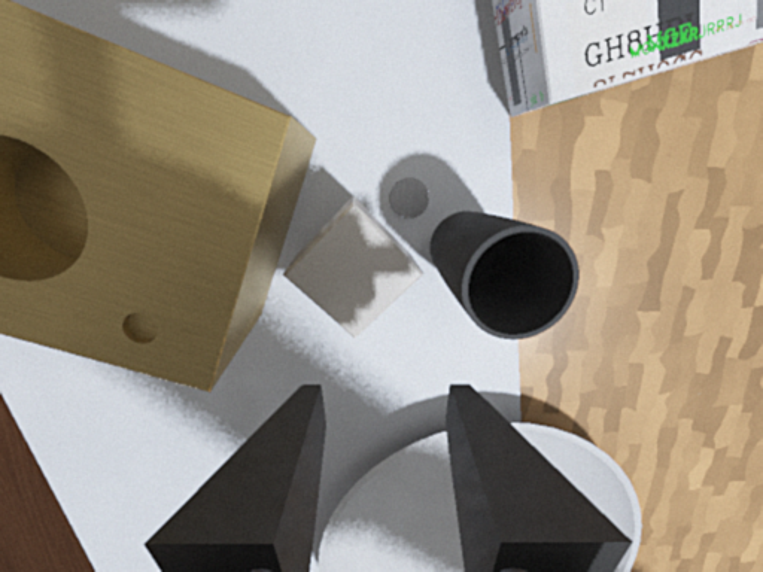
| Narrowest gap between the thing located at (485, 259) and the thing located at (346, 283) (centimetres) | 0.8 |
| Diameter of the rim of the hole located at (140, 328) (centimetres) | 1.1 |
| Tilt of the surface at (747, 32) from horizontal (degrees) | 0 |
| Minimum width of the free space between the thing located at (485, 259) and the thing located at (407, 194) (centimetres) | 1.0 |
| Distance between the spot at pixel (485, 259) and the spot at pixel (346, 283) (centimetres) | 8.0 |
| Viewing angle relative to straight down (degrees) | 18 |
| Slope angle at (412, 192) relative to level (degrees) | 0 |
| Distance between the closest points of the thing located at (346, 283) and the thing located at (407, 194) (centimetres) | 0.9 |
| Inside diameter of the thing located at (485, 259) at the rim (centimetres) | 3.6 |
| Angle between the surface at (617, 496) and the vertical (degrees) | 56 |
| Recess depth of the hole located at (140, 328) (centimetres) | 0.3 |
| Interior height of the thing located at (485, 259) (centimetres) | 6.6 |
